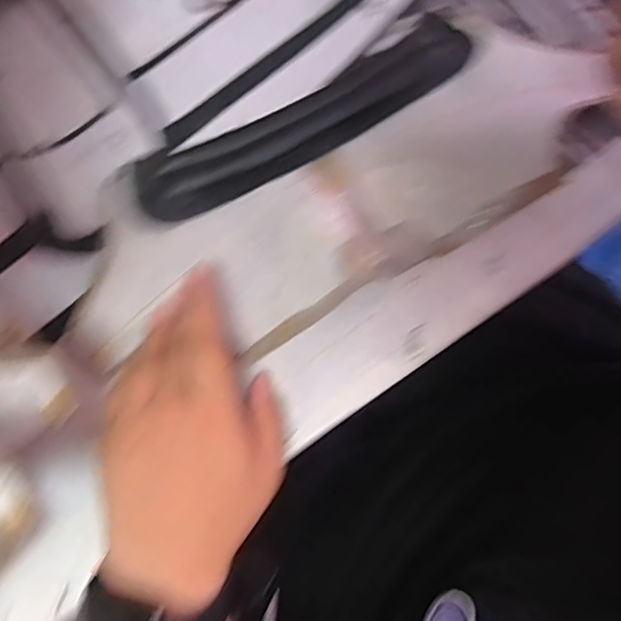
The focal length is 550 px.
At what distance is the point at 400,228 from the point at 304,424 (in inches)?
5.04

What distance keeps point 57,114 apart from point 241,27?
0.13m

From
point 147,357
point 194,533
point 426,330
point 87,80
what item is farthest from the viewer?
point 87,80

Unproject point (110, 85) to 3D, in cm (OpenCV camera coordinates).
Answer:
(-12.8, -14.4, 35.9)

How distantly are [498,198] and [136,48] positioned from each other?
9.75 inches

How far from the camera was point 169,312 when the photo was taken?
0.31 meters

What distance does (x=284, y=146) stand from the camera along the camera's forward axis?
34.7cm

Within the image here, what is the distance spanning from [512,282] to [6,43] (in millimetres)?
356

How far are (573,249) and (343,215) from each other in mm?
137

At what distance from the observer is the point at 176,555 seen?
245 mm

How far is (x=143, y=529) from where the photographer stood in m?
0.25

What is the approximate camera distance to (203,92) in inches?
14.39

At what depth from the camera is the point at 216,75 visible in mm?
369

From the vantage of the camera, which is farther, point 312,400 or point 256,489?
point 312,400

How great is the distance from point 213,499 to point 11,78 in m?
0.30

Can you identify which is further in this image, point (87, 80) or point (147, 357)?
point (87, 80)

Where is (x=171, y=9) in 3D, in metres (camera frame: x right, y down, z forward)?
(-0.091, -0.197, 0.370)

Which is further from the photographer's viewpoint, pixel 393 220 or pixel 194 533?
pixel 393 220

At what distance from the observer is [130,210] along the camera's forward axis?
0.33 m

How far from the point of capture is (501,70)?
13.56 inches

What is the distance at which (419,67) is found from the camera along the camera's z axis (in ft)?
1.15

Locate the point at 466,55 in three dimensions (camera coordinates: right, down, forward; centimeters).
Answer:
(9.5, -15.4, 34.8)

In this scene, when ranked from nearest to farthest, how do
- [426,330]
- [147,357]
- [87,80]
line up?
[147,357], [426,330], [87,80]
